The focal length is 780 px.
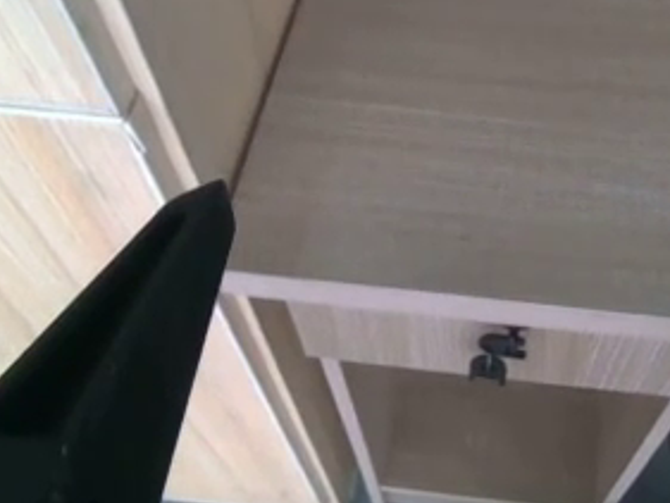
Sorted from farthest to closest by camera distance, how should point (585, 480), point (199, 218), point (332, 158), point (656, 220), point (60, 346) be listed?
1. point (585, 480)
2. point (332, 158)
3. point (656, 220)
4. point (199, 218)
5. point (60, 346)

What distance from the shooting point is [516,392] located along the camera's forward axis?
981 millimetres

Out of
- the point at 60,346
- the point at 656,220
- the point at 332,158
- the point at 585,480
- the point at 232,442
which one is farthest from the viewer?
the point at 585,480

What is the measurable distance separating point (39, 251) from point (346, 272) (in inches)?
7.32

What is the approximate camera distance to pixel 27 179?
42.3 centimetres

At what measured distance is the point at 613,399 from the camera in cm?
82.7

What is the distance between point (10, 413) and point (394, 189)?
383 millimetres

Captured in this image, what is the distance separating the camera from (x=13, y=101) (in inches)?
14.53

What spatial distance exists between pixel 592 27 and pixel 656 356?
22.8cm

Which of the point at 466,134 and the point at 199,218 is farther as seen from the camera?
the point at 466,134

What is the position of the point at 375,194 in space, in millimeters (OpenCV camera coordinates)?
(25, -33, 462)

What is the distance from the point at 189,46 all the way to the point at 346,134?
0.398ft

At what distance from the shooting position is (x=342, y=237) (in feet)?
1.475

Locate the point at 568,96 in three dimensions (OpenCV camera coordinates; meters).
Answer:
(0.150, -0.099, 0.489)

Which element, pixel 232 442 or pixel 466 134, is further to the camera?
pixel 232 442

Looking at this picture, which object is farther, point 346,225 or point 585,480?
point 585,480

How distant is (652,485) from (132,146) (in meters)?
0.897

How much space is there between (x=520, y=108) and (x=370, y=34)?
0.118 m

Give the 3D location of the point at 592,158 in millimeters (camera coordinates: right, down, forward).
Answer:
(156, -56, 460)

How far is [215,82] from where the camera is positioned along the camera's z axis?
1.444 feet

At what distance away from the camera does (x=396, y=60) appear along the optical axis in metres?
0.518

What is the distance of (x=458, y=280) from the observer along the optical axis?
0.426 meters

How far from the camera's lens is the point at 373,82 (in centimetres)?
50.9
